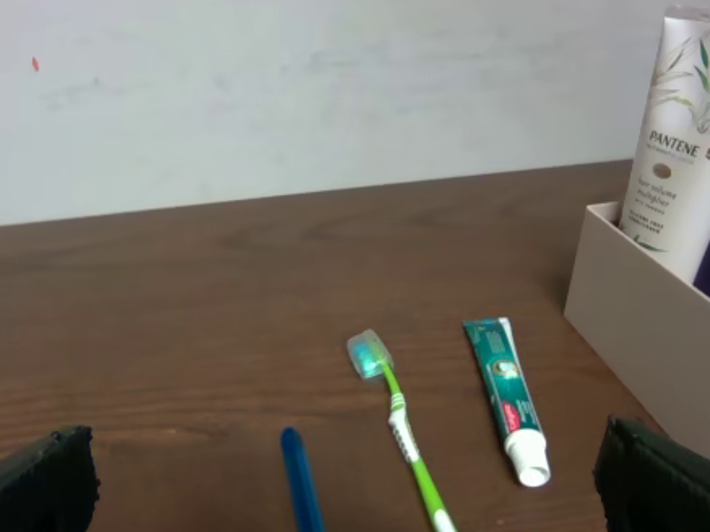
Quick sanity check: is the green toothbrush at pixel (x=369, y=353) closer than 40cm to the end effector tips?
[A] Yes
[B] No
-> [A]
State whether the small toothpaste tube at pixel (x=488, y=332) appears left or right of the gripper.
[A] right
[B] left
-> [A]
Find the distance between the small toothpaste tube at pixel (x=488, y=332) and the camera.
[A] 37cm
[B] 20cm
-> [A]
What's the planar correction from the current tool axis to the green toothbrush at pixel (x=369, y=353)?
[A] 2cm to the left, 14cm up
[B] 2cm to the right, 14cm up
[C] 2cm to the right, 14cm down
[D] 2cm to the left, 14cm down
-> [C]
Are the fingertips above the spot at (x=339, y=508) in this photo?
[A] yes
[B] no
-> [A]
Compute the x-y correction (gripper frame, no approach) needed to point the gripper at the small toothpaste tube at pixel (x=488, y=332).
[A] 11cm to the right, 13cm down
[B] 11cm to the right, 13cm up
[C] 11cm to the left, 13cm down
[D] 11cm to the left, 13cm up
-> [A]
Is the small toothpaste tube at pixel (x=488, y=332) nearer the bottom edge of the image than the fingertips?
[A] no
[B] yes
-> [A]
